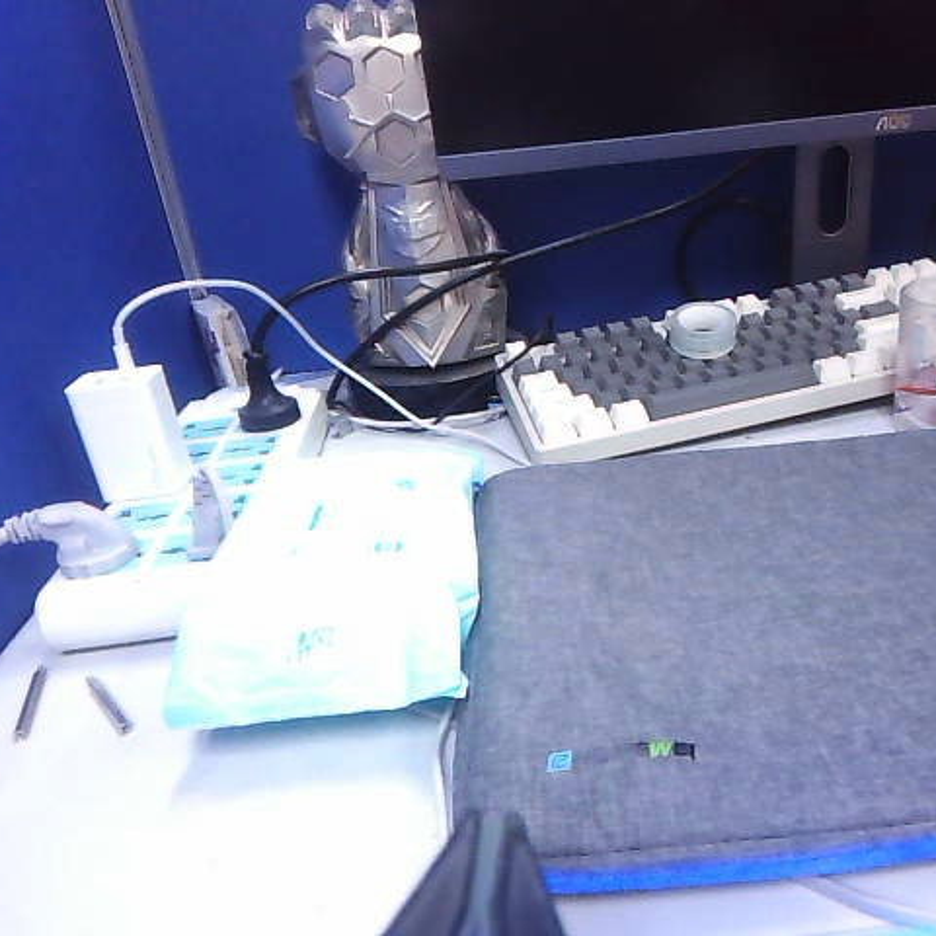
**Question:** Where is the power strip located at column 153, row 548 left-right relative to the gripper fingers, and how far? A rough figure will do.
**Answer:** 206 millimetres to the left

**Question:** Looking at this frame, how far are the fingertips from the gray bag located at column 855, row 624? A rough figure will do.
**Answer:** 290 millimetres

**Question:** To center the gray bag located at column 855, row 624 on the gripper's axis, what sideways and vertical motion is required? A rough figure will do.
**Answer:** 119 millimetres to the right, 148 millimetres down

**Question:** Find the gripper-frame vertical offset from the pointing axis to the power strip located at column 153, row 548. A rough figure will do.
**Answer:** 171 millimetres down

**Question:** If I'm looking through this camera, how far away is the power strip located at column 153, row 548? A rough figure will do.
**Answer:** 445 millimetres

